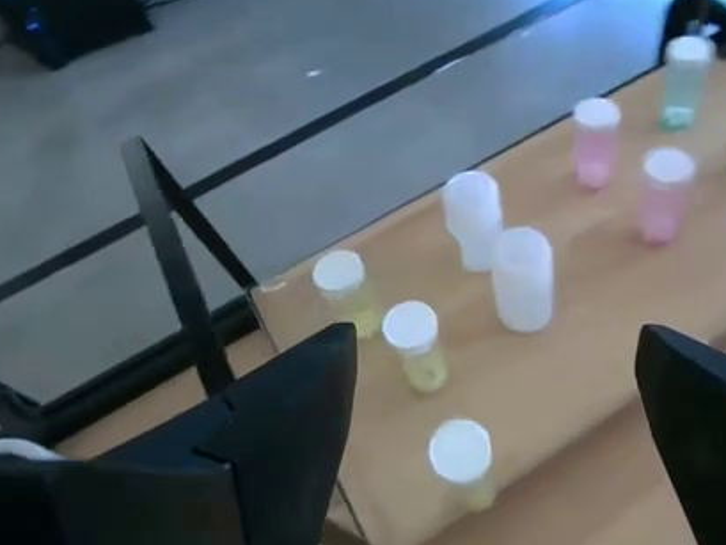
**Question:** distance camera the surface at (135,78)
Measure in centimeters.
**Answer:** 233.8

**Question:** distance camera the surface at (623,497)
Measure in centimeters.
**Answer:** 30.4

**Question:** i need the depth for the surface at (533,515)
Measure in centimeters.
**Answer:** 31.3

